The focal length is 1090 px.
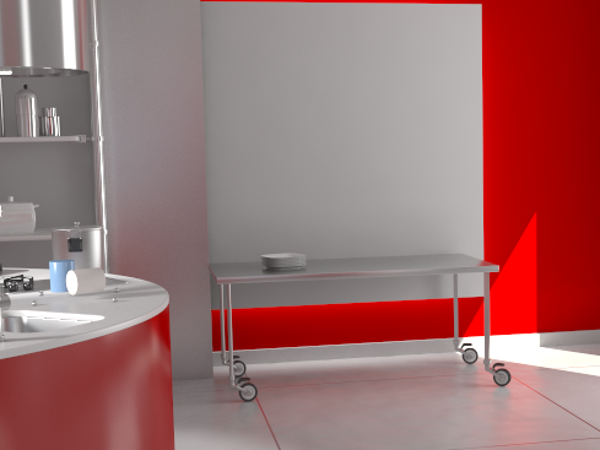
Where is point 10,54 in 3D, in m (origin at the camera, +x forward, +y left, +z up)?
(3.83, 0.99, 0.58)

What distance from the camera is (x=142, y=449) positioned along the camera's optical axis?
3.21 metres

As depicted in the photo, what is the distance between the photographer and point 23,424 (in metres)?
2.76

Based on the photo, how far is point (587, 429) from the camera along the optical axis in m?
5.04

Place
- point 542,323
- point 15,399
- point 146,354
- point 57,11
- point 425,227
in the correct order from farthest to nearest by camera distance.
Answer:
point 542,323
point 425,227
point 57,11
point 146,354
point 15,399

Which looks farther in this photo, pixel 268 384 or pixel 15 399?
pixel 268 384

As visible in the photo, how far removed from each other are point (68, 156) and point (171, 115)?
2.06ft

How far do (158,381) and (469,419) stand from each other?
2.37 m

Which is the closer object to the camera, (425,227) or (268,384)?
(268,384)

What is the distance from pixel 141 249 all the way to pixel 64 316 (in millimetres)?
3069

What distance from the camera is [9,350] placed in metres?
2.72

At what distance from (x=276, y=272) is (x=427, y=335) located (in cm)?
155

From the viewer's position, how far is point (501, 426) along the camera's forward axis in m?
5.16

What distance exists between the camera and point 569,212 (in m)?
7.11

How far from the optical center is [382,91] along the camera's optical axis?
6569mm

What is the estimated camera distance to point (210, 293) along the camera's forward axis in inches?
254

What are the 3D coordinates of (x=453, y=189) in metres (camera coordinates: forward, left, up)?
(6.67, -0.95, 0.22)

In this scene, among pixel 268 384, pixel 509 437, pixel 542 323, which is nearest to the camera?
pixel 509 437

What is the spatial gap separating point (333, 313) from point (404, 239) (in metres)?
0.69

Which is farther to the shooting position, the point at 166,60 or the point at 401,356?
the point at 401,356

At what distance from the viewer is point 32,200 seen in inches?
249

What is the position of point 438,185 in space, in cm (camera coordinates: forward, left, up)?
(666, -85, 24)

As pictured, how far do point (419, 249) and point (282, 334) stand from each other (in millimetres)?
1023
